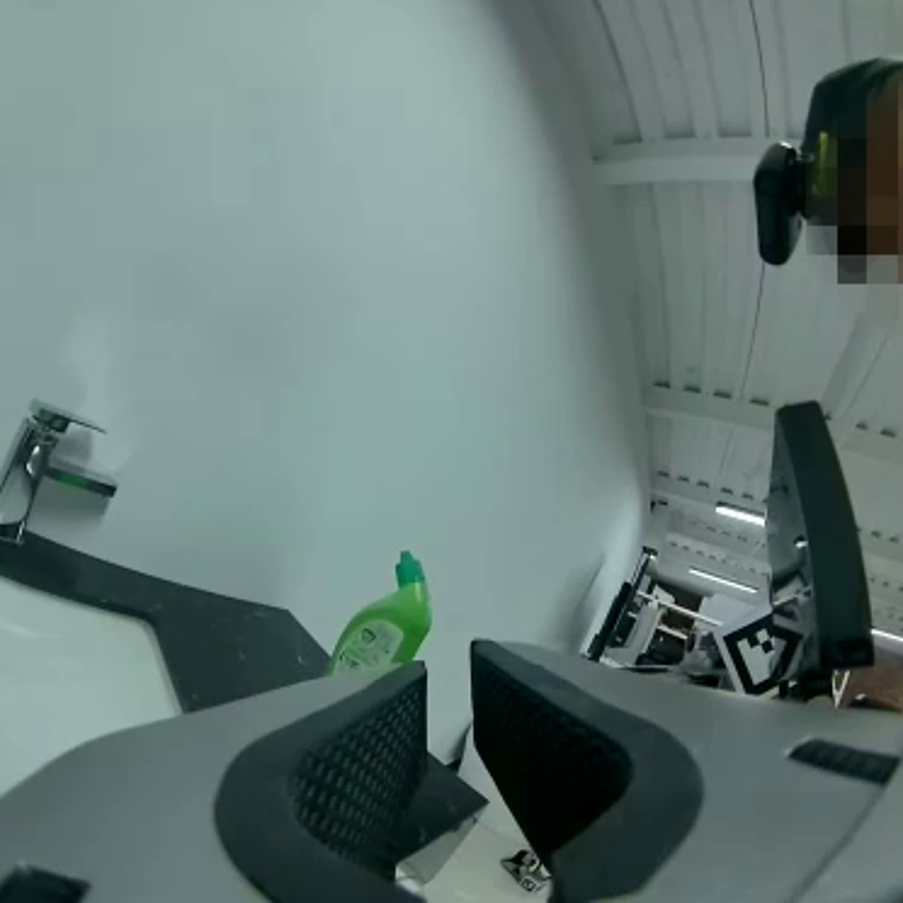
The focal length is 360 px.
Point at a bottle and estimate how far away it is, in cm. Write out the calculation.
Position in the image: (384, 627)
Endpoints: (365, 607), (419, 649)
Apparent size = √((419 − 365)² + (649 − 607)²) = 68 px
Real size ≈ 7.5 cm
Depth = focal length × real size / apparent size = 360 × 7.5 / 68 = 39.7 cm
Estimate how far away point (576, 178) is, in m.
1.12
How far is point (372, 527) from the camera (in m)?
0.82
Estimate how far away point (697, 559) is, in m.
4.95
